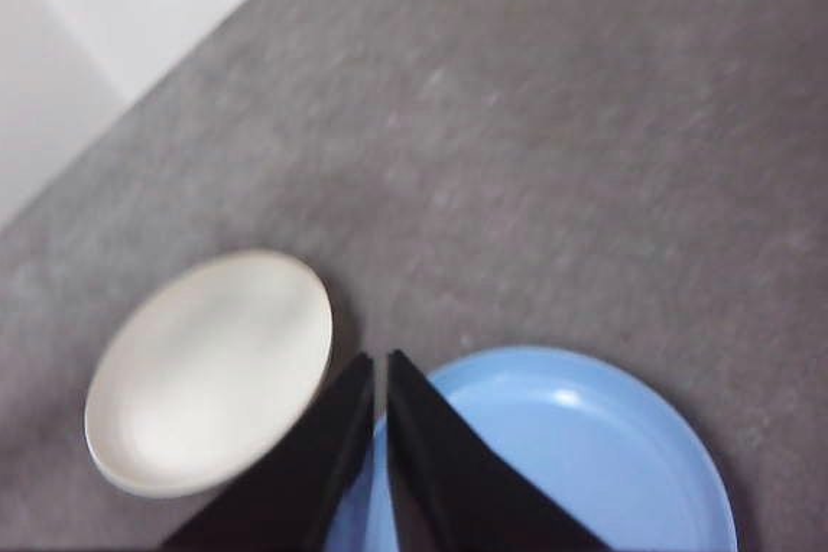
Hooking the white plate at (211, 369) and towing it leftward across the picture would take it which way, away from the centre or toward the centre? -> away from the centre
Trimming one side off the image so that the part of the white plate at (211, 369) is cut out, which side goes, the left or right? -> left
I want a half-size crop that includes the part of the blue plate at (567, 466). Which half do I discard, left or right? -> left
